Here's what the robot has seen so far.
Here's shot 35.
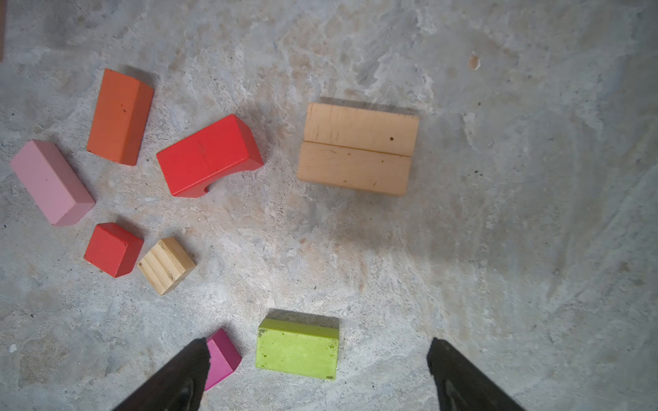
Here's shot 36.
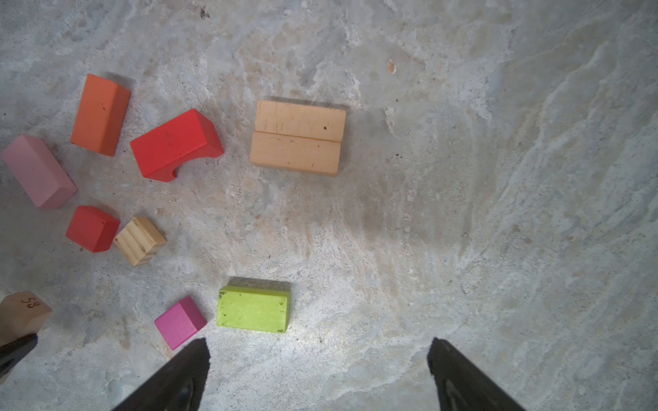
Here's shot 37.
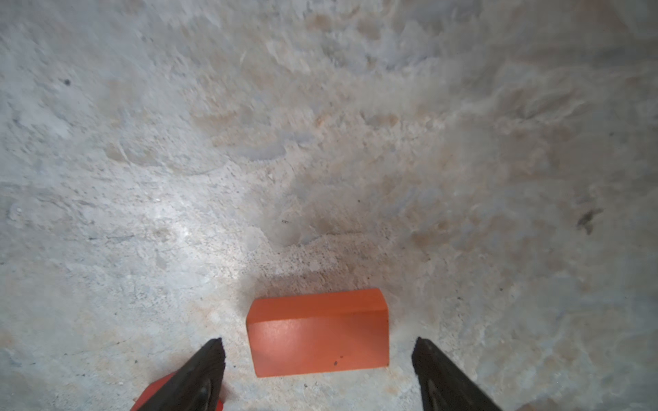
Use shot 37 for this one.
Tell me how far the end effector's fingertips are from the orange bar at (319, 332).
0.8 cm
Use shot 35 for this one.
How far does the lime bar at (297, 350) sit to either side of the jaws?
left: 1.3 cm
